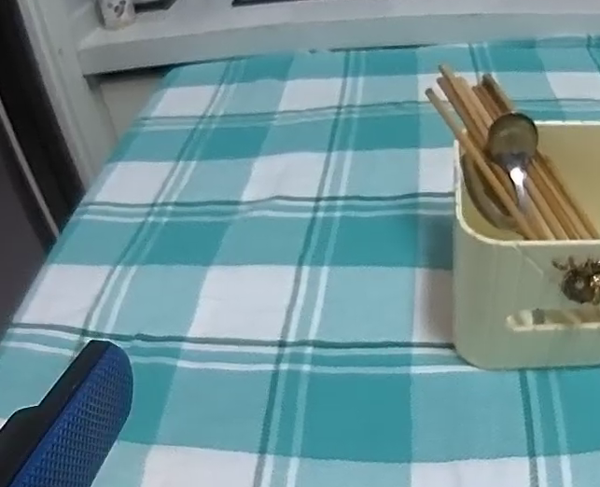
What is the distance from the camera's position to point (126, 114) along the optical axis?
912 mm

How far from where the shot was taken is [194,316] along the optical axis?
46.0 cm

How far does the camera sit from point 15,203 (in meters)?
1.000

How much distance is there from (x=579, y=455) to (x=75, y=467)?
0.325 metres

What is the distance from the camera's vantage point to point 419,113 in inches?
25.01

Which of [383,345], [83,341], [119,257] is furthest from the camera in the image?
[119,257]

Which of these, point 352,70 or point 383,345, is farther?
point 352,70

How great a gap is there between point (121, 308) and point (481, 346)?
294mm

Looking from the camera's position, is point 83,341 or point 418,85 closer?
point 83,341

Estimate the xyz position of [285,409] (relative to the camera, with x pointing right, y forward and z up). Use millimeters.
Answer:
(-12, 384, -113)

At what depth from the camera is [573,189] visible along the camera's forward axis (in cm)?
40.1

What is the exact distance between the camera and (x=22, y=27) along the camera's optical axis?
745 millimetres

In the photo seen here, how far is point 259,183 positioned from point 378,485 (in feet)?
1.106

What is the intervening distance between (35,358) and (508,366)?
1.221 ft

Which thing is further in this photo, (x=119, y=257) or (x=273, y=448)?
(x=119, y=257)

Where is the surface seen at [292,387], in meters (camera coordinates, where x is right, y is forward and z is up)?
(-0.007, 0.398, -0.101)

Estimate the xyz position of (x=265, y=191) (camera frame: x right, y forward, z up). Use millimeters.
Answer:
(-34, 570, 51)

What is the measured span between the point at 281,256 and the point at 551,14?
20.37 inches

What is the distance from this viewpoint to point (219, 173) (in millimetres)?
605

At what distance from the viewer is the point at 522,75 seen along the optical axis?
67.0cm

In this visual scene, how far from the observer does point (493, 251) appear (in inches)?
11.94

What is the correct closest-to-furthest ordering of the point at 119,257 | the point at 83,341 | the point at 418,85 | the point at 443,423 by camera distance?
the point at 443,423, the point at 83,341, the point at 119,257, the point at 418,85

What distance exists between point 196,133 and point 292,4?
293 millimetres
